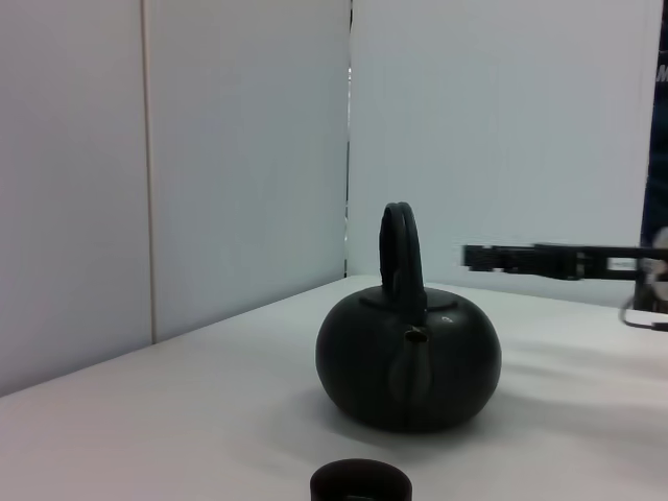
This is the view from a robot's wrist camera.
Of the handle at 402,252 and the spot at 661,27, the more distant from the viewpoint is the spot at 661,27.
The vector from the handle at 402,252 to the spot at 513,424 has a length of 0.16 m.
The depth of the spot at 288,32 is 0.79 m.
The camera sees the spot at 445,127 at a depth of 0.89 m.
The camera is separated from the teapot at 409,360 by 0.40 m.
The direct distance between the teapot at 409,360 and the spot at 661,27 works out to 0.59 m.
